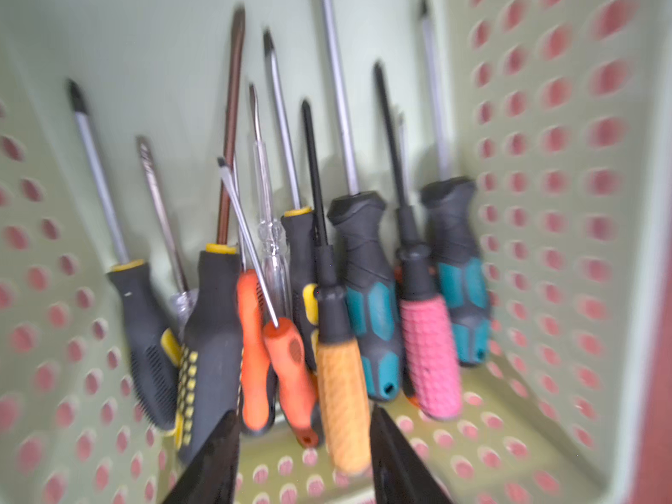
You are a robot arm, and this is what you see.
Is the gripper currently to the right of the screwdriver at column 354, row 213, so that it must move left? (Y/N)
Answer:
N
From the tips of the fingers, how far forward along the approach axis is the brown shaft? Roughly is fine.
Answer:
9 cm forward.
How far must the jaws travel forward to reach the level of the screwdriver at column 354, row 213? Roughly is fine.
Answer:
Close to 7 cm.
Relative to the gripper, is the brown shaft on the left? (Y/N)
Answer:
Y
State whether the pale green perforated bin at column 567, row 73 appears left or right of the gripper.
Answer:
I'm going with right.
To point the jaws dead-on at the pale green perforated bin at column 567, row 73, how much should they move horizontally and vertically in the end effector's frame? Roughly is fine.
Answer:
You'd move 9 cm right and 9 cm up.
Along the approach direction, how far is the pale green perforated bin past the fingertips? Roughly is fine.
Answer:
5 cm or so.
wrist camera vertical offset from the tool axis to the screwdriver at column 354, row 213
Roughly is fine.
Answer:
Just 4 cm up.
